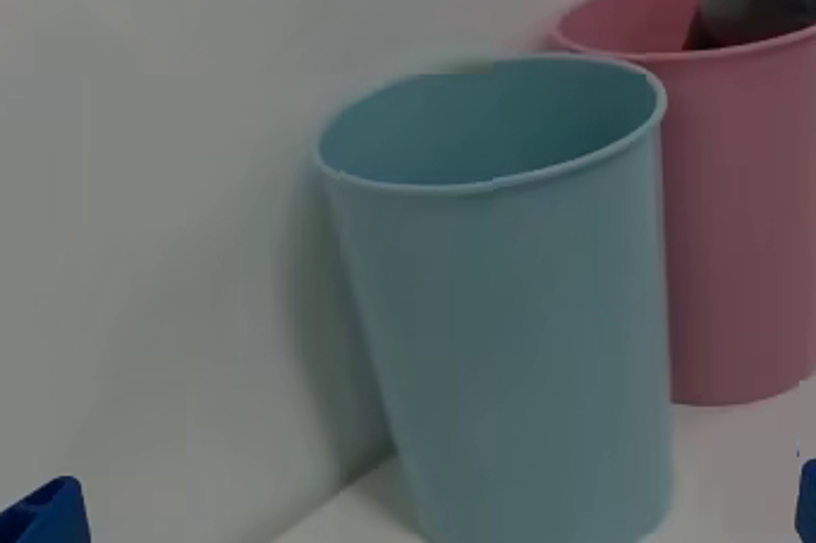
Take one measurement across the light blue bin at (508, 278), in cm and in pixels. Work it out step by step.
Physical size ≈ 14.4 cm
Edges: (362, 318), (663, 313)
Size in pixels = √((663 - 362)² + (318 - 313)²) = 301 px
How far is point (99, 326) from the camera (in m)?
0.43
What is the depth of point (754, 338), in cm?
54.1
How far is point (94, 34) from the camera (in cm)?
39.9
